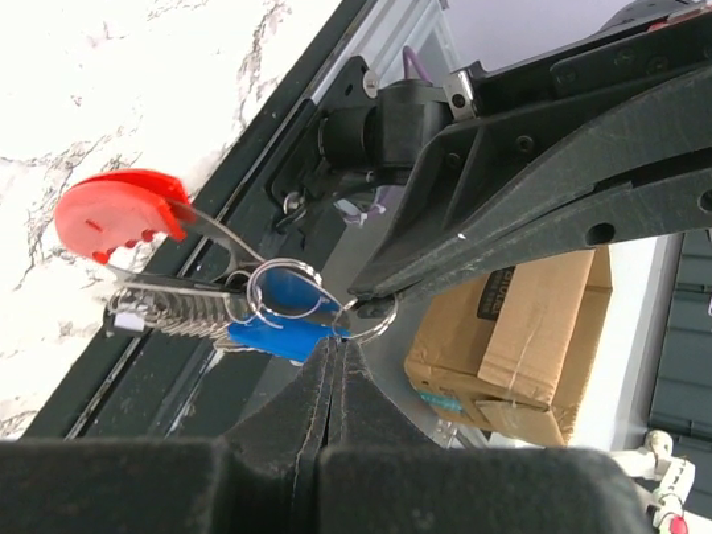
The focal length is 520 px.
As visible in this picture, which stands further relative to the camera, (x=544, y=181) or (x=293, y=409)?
(x=544, y=181)

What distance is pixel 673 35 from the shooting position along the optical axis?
0.15 meters

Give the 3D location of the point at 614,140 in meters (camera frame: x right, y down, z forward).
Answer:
(0.076, -0.037, 0.152)

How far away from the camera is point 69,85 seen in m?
0.34

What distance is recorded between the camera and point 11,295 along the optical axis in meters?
0.32

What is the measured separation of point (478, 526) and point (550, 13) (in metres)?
0.74

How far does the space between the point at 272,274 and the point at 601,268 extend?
717 mm

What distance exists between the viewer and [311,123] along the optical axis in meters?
0.51

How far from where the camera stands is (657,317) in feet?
7.42

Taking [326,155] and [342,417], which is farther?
[326,155]

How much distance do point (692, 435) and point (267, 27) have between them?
2170mm

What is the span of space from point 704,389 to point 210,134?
2245mm

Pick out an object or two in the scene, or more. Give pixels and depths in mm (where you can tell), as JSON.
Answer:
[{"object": "blue-headed key", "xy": [280, 311], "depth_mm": 169}, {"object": "silver strip", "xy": [178, 307]}]

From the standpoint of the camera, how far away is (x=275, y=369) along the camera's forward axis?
0.51 meters

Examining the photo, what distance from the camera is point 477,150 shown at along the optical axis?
7.41 inches

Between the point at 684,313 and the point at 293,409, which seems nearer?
the point at 293,409

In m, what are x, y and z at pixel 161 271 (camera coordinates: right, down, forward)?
(-0.151, 0.004, 0.403)

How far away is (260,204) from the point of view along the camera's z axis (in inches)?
18.71
